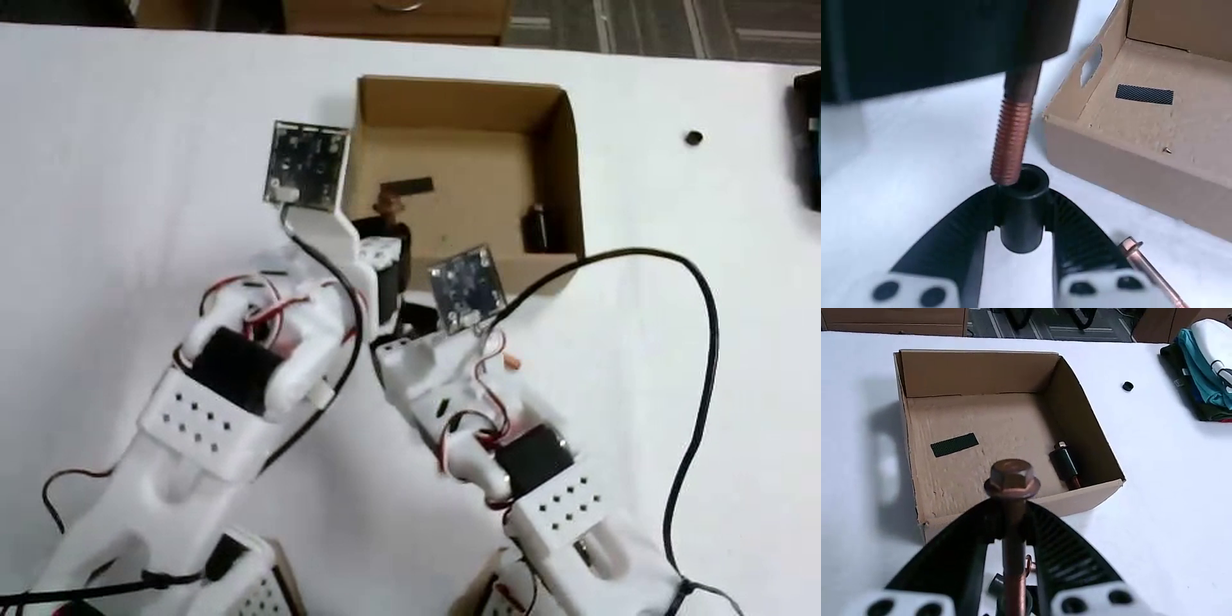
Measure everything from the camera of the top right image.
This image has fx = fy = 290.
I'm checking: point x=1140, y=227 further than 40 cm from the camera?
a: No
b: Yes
a: No
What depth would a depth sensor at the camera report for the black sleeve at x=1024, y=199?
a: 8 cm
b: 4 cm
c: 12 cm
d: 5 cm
c: 12 cm
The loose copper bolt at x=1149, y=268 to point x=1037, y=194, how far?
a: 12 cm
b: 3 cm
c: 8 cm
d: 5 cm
a: 12 cm
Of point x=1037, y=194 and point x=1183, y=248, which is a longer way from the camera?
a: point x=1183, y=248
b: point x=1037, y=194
a: point x=1183, y=248
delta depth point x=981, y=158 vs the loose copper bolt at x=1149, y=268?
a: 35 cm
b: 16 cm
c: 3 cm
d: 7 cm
d: 7 cm
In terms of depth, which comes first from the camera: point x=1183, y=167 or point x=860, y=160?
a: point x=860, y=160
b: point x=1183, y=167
b: point x=1183, y=167
